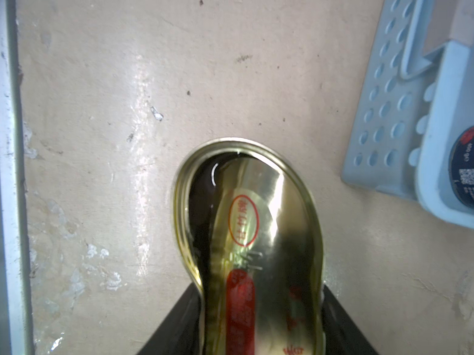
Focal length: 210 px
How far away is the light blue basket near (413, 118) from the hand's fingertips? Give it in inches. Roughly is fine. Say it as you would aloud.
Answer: Five inches
